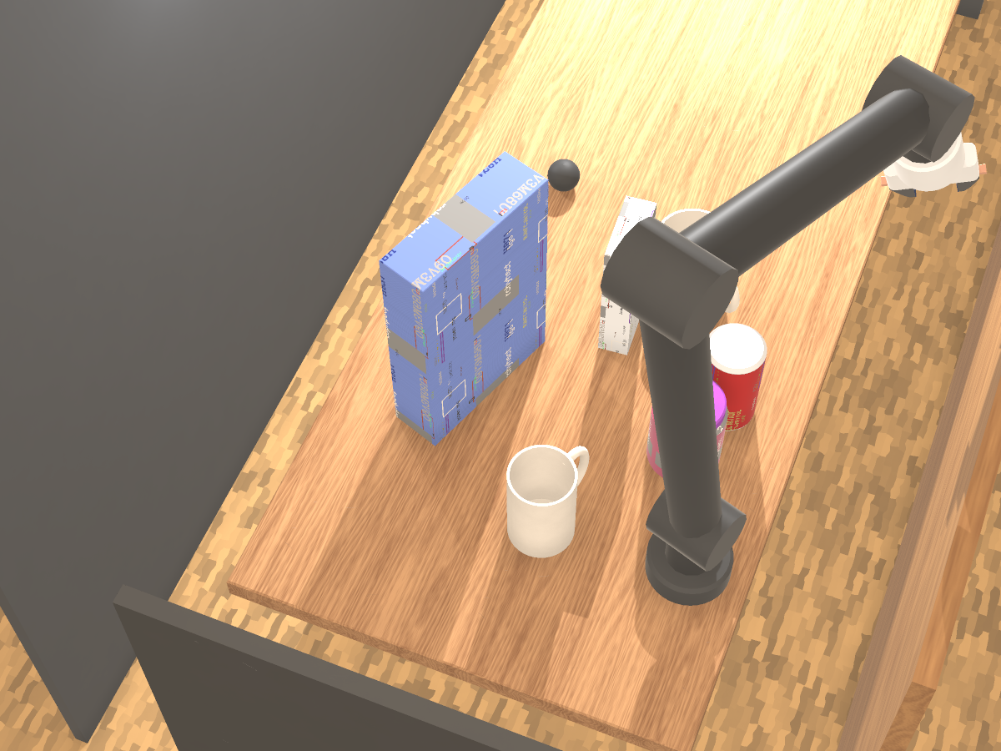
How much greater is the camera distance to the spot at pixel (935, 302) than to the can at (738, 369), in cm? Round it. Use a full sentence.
The spot at pixel (935, 302) is farther from the camera than the can at (738, 369) by 113 cm.

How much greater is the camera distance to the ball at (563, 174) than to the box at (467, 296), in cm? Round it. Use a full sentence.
The ball at (563, 174) is farther from the camera than the box at (467, 296) by 32 cm.

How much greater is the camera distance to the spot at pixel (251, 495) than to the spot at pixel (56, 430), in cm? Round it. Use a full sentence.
The spot at pixel (251, 495) is farther from the camera than the spot at pixel (56, 430) by 64 cm.

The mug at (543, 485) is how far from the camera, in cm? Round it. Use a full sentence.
From where the picture was taken, the mug at (543, 485) is about 184 cm away.

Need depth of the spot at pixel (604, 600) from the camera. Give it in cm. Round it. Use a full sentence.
As far as I can tell, the spot at pixel (604, 600) is 180 cm from the camera.

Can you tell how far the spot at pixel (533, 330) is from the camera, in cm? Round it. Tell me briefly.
The depth of the spot at pixel (533, 330) is 194 cm.

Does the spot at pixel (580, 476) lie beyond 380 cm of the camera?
No

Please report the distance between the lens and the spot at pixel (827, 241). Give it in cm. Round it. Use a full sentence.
The spot at pixel (827, 241) has a depth from the camera of 206 cm.

